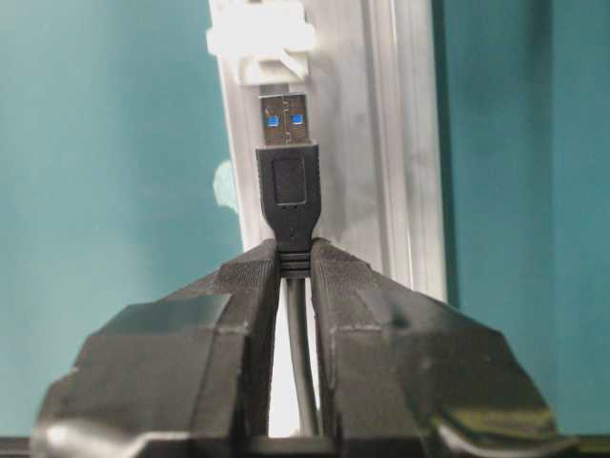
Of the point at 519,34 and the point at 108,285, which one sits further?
the point at 108,285

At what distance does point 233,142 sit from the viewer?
0.644 feet

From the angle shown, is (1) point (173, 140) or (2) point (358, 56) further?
(1) point (173, 140)

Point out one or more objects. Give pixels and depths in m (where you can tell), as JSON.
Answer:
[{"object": "silver rail", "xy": [400, 143], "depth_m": 0.186}, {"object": "white ring", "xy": [262, 43]}]

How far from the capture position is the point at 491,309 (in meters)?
0.216

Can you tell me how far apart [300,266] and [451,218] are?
0.070 metres

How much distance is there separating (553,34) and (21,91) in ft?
0.551

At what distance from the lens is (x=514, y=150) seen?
0.201 meters

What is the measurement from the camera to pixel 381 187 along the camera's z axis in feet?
0.619

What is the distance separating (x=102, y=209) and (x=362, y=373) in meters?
0.153

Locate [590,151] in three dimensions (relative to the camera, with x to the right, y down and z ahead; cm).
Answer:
(9.4, -2.8, 20.2)

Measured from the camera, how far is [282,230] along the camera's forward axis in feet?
0.519

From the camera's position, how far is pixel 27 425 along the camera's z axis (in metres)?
0.227

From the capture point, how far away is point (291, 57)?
167 mm

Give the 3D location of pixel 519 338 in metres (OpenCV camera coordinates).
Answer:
(0.077, 0.035, 0.219)

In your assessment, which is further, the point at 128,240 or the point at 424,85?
the point at 128,240

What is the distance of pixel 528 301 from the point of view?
21.5 cm

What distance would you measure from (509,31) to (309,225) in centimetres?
9.3
